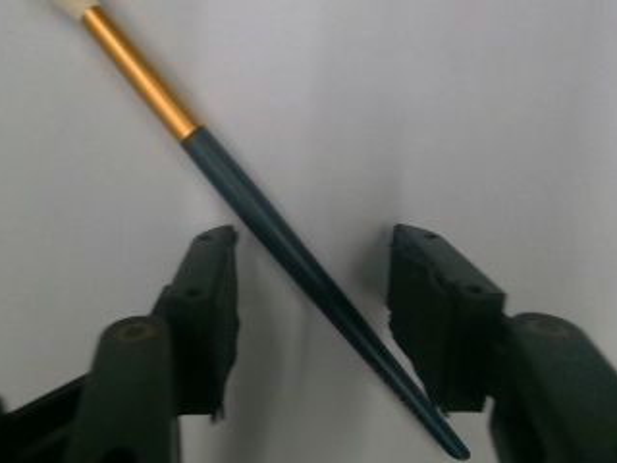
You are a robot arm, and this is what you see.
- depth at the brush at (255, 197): 0.10 metres
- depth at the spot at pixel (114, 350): 0.06 metres
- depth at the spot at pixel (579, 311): 0.12 metres
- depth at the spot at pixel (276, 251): 0.10 metres
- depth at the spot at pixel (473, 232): 0.11 metres
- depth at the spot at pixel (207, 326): 0.07 metres
